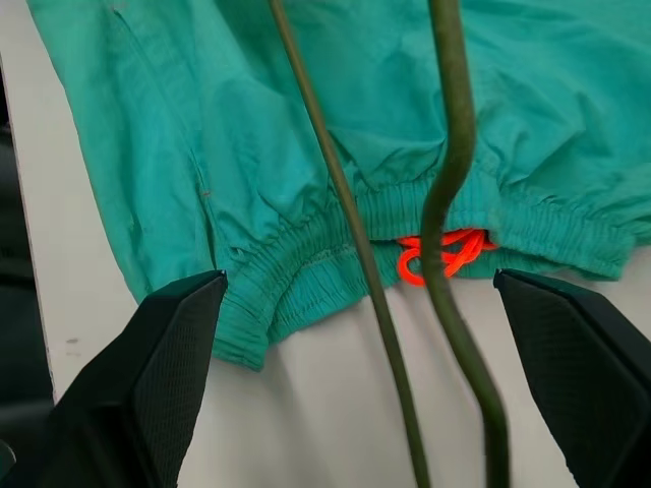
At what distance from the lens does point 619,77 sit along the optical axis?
0.635 ft

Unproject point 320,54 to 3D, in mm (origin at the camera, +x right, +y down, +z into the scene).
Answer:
(0, -87, 180)

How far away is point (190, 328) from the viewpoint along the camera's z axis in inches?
3.10

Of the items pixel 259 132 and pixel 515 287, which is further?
pixel 259 132

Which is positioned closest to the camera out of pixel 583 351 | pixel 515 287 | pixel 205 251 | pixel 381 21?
pixel 583 351

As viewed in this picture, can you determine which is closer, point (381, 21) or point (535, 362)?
point (535, 362)

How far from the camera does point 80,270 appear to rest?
0.168 meters

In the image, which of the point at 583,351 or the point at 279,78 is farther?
the point at 279,78

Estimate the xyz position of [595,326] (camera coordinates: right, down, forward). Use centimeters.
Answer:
(4.7, 1.4, 6.8)

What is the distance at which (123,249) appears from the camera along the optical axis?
0.153 metres

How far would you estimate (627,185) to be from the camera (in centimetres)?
17.6

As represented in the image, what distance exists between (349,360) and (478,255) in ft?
0.237

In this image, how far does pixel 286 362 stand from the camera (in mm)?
164

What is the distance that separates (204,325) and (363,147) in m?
0.103

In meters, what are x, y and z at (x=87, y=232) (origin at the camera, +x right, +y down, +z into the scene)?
(-0.103, -0.005, 0.175)

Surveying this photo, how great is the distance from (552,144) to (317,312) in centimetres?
12.3

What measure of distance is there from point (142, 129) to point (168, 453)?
5.57 inches

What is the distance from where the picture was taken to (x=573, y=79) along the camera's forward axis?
0.188 meters

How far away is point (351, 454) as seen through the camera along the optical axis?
0.158 meters

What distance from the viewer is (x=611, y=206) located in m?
0.174

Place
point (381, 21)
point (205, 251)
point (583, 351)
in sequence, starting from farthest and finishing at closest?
1. point (381, 21)
2. point (205, 251)
3. point (583, 351)

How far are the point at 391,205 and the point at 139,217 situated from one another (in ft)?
0.331

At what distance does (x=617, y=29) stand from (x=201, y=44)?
0.218m
